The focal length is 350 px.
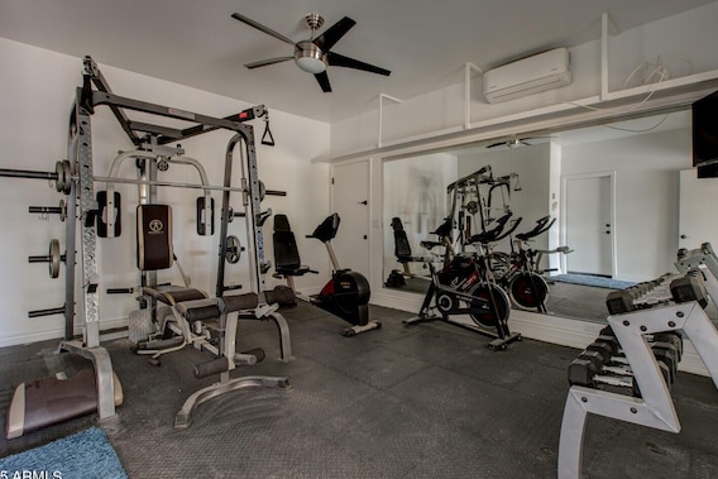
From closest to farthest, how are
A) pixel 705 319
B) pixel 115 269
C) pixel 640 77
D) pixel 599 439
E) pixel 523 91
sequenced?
1. pixel 705 319
2. pixel 599 439
3. pixel 640 77
4. pixel 523 91
5. pixel 115 269

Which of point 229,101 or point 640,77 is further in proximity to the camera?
point 229,101

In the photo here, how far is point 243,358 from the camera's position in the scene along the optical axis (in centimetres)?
244

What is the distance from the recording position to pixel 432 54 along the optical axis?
3446mm

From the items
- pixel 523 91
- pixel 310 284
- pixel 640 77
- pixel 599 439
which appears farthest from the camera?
pixel 310 284

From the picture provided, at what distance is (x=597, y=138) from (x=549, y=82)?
1.09 metres

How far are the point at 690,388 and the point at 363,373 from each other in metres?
2.39

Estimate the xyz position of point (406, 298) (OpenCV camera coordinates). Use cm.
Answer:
(67, 82, 480)

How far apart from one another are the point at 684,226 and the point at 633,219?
47 centimetres

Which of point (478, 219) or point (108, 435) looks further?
point (478, 219)

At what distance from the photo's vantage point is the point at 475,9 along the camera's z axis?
2675 mm

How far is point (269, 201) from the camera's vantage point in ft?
17.2

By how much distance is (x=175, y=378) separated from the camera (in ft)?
9.00

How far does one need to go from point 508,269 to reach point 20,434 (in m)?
4.11

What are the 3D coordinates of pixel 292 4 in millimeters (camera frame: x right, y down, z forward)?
(-510, -1832, 2675)

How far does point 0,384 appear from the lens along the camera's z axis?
2.65 m

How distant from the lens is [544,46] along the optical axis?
3.19 metres

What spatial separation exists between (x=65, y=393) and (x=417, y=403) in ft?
7.03

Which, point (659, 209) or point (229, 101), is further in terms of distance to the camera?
point (229, 101)

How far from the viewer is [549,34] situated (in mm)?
3000

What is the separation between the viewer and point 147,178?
351cm

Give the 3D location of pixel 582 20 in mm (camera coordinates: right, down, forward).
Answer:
(1889, -1849, 2778)

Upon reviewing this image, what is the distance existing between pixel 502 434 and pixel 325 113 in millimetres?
4801
